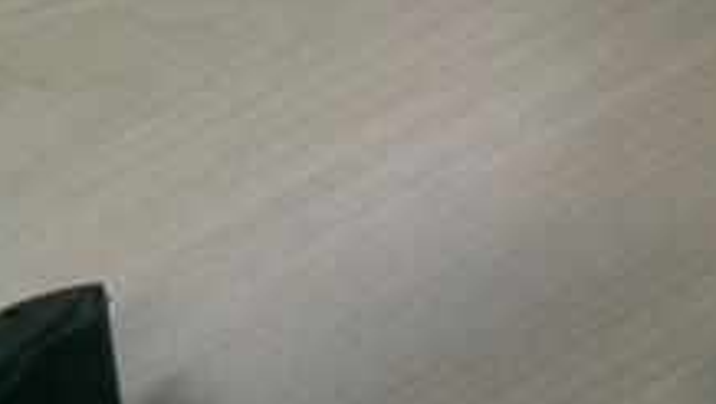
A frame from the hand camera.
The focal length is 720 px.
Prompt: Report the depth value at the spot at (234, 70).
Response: 0.131 metres

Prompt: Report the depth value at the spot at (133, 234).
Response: 0.115 metres

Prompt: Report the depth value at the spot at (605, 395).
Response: 0.097 metres

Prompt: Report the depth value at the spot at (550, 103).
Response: 0.123 metres

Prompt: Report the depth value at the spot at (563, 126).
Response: 0.121 metres

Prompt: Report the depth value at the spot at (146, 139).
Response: 0.124 metres

